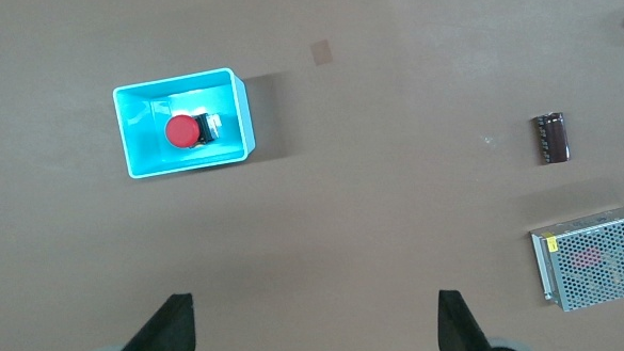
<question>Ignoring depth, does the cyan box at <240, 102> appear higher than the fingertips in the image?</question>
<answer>yes</answer>
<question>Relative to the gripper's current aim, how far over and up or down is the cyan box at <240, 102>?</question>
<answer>left by 11.5 cm, then up by 8.4 cm</answer>
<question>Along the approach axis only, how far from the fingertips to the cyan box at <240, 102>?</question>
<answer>34.1 cm</answer>
